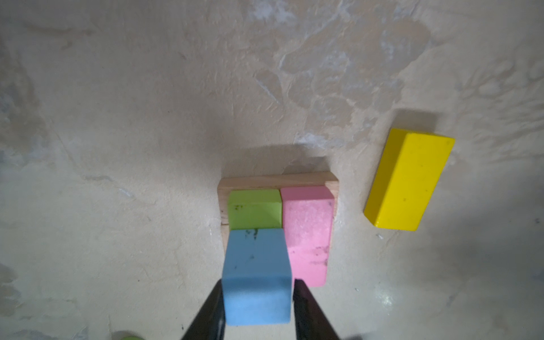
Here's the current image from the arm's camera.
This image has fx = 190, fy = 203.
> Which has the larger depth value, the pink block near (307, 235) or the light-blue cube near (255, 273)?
Probably the pink block.
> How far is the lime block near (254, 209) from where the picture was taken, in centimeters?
About 10.3 centimeters.
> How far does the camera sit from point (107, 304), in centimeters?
Maybe 16.5 centimeters.
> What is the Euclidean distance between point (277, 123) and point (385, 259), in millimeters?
I'd say 138 millimeters.
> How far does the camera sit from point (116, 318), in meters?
Depth: 0.170 meters.
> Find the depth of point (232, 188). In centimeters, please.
11.6 centimeters.
